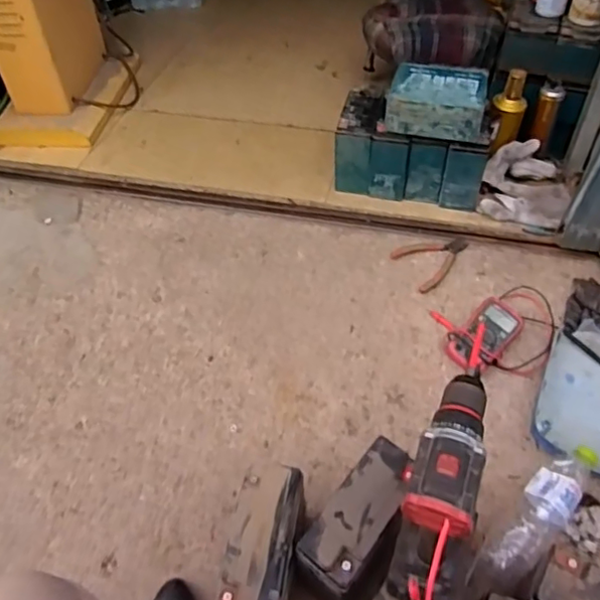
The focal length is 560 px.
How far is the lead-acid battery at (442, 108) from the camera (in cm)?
111.9
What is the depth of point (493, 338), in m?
0.949
